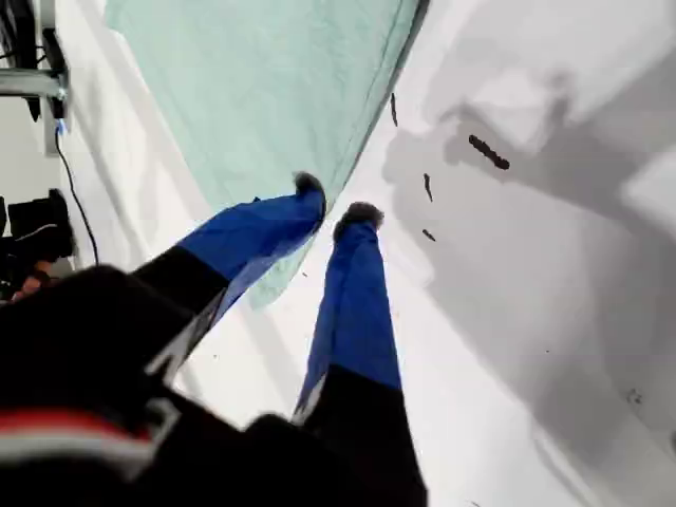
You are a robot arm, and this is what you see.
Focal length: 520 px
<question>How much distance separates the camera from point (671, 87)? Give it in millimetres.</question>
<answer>That's 101 mm.</answer>
